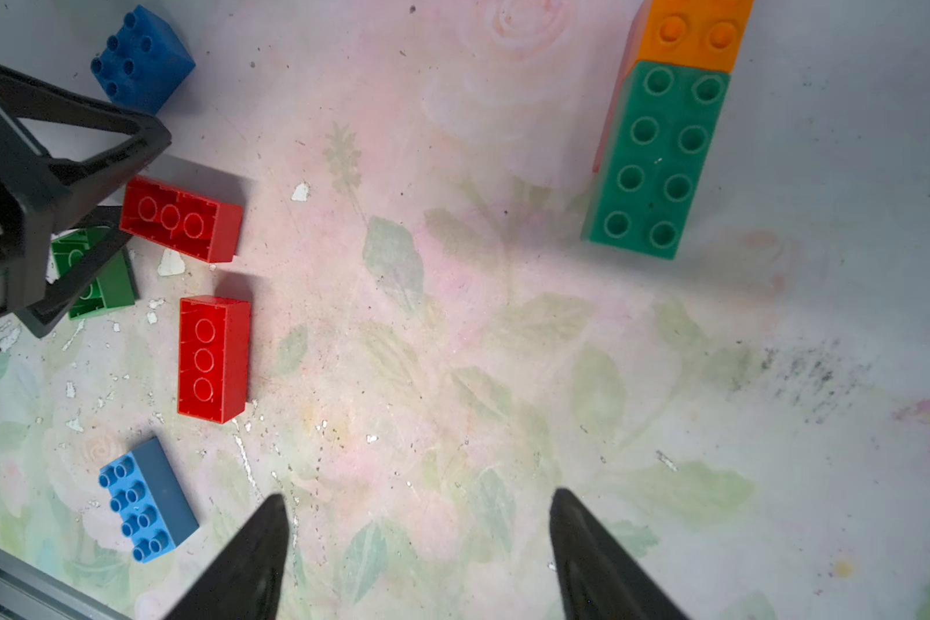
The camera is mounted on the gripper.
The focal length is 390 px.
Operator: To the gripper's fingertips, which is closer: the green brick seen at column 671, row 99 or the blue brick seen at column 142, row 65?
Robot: The green brick.
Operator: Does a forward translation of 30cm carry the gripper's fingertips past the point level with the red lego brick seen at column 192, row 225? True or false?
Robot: True.
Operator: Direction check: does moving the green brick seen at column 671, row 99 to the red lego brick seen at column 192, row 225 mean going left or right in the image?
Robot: Left.
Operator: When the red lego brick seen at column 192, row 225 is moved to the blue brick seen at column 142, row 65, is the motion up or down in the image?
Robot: Up.
